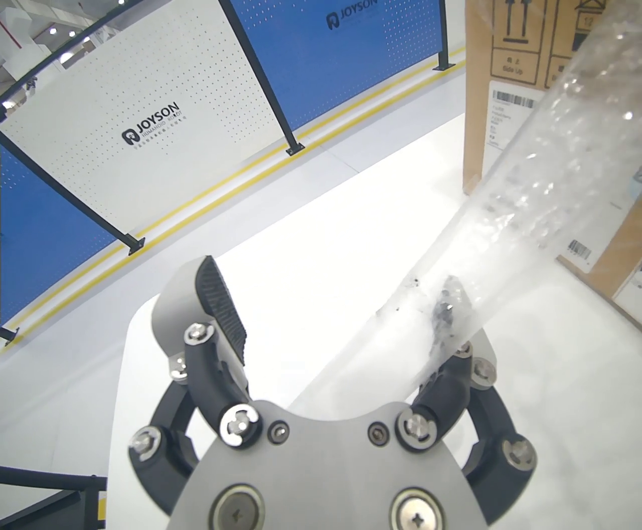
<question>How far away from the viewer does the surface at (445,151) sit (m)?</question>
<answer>Approximately 0.277 m.</answer>
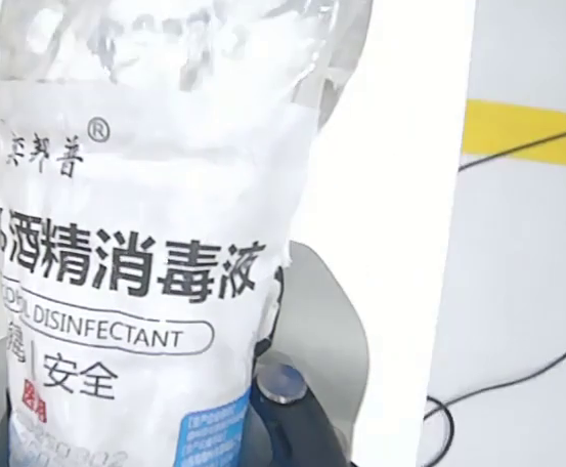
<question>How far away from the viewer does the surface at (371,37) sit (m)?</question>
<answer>Approximately 0.292 m.</answer>
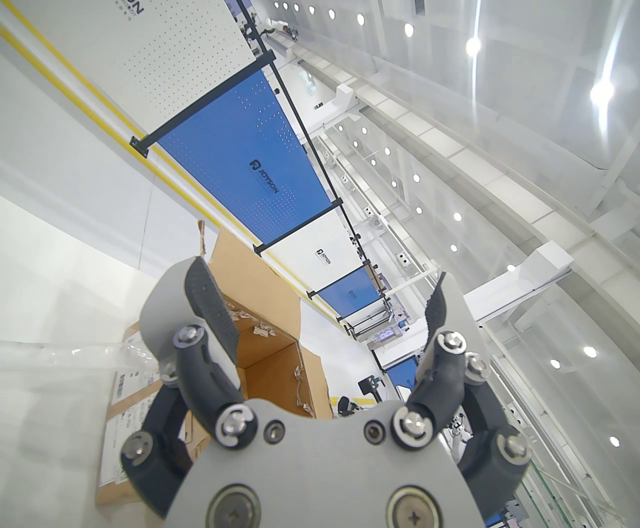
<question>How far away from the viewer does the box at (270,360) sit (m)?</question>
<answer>Approximately 0.589 m.</answer>
